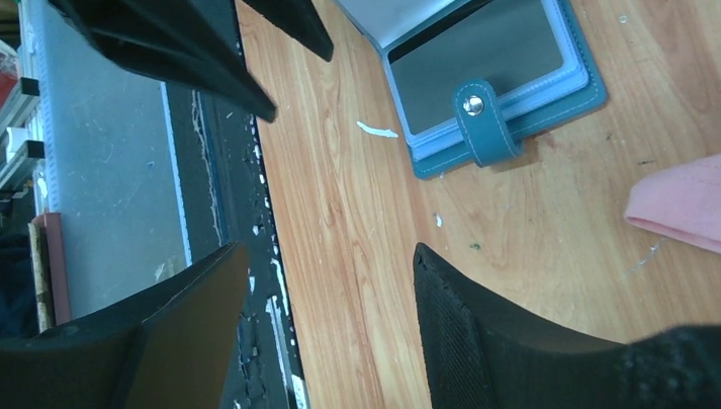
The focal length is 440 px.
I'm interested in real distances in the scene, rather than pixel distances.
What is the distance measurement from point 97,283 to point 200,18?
0.508 meters

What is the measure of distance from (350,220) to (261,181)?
97 millimetres

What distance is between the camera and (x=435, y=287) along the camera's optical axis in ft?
0.354

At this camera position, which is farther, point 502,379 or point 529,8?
point 529,8

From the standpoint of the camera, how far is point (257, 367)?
13.92 inches

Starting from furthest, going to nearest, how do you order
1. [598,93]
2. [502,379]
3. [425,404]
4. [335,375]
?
[335,375] → [425,404] → [598,93] → [502,379]

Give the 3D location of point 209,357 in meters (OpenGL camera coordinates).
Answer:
(-0.038, -0.038, -0.108)

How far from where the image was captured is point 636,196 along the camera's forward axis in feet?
0.592

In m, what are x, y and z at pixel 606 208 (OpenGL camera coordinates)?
(0.111, -0.001, -0.201)

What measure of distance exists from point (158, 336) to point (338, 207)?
222 millimetres

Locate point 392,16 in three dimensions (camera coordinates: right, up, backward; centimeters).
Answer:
(1.9, 10.9, -25.0)

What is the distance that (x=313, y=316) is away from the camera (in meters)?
0.314

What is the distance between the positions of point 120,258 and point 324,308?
0.324 metres

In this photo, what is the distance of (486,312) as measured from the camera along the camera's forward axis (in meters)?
0.087

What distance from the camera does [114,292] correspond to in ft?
1.687

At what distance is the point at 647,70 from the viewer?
0.190m

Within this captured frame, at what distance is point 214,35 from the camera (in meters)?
0.161

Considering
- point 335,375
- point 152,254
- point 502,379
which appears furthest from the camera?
point 152,254

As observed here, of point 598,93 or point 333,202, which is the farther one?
point 333,202

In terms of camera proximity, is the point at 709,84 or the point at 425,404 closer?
the point at 709,84

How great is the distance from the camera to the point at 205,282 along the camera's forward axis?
10.4cm

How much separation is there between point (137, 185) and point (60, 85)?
0.302 meters

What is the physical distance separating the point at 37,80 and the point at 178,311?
2.684 ft
